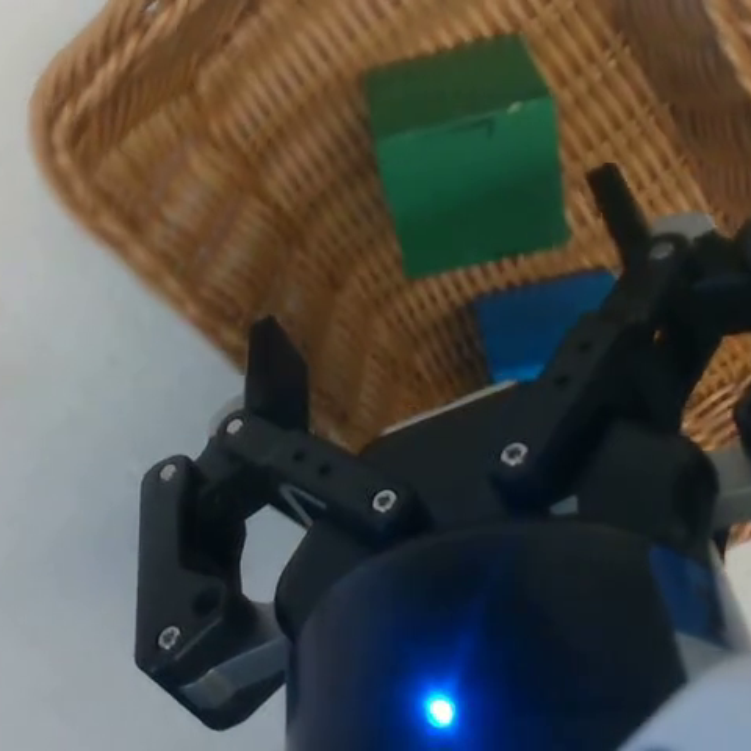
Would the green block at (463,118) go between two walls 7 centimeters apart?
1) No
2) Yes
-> 2) Yes
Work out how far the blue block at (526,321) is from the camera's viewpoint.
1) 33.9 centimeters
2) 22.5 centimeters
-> 1) 33.9 centimeters
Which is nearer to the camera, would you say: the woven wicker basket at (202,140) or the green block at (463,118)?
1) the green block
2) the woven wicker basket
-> 1) the green block
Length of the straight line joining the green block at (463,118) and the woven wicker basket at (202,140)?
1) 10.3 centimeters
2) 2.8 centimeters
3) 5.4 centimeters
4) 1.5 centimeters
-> 1) 10.3 centimeters
